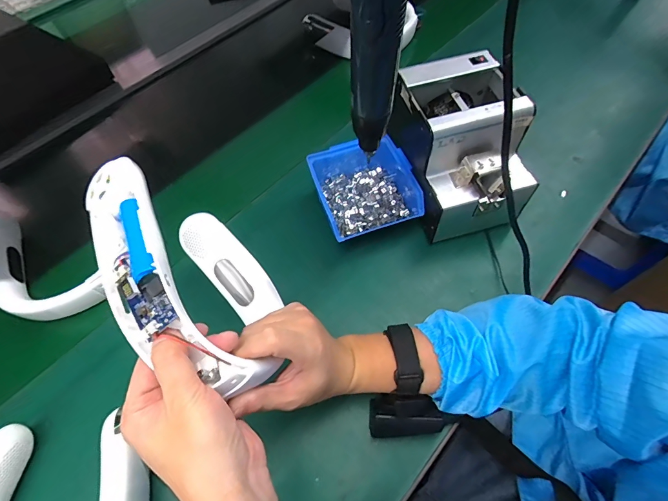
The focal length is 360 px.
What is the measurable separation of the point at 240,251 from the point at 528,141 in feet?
1.39

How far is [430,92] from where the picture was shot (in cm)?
46.6

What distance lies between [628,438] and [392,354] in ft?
0.63

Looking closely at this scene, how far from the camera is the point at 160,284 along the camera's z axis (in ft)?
0.77

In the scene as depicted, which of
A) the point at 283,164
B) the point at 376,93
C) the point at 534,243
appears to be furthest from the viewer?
the point at 283,164

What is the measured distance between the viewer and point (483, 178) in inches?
16.48

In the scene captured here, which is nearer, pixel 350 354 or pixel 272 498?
pixel 272 498

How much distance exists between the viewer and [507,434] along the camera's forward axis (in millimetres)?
514

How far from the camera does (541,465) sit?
0.47 metres

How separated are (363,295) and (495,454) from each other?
0.926 feet

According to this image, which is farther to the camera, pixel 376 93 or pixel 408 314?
pixel 408 314

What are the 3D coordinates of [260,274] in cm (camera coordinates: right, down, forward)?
(-7.9, 2.5, 38.8)

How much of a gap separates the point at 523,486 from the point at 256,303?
39.5 centimetres

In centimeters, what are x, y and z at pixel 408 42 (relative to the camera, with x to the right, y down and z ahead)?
(16.5, -46.0, 79.7)

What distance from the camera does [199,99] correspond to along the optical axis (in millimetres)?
755

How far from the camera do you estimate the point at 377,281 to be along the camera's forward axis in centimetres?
48.0

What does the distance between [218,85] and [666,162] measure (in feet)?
2.99

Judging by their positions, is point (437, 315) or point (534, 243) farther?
point (534, 243)

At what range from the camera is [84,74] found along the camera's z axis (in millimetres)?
778

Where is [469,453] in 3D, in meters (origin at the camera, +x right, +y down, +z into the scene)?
(0.196, 0.294, 0.523)

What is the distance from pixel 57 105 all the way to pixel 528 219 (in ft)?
3.20

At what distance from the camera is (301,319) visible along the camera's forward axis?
305 millimetres

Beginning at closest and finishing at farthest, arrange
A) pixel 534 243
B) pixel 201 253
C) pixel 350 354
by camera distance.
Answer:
pixel 350 354 → pixel 201 253 → pixel 534 243
